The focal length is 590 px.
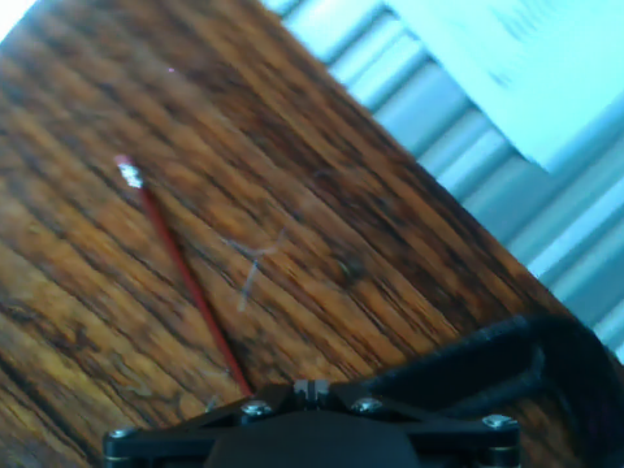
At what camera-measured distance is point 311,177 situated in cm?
35.2

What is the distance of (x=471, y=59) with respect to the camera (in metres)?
0.343

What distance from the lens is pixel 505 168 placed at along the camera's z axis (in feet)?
1.154

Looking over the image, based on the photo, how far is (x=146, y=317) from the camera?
1.186 feet

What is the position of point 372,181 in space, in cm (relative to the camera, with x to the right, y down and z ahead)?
(3.6, -3.2, 35.1)

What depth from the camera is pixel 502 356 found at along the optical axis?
34.6cm

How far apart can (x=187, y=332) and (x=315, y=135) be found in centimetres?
14.3

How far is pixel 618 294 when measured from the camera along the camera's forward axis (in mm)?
358

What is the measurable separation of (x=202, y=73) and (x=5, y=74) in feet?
0.376

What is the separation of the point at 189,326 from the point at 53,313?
0.269 ft

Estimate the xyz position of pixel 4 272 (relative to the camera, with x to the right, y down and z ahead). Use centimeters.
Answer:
(-18.5, 2.3, 36.0)

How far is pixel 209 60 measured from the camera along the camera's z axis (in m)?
0.346

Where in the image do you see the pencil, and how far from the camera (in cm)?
[199, 299], 35.3 cm

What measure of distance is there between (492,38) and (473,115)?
0.045 meters

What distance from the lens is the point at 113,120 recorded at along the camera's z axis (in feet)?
1.149
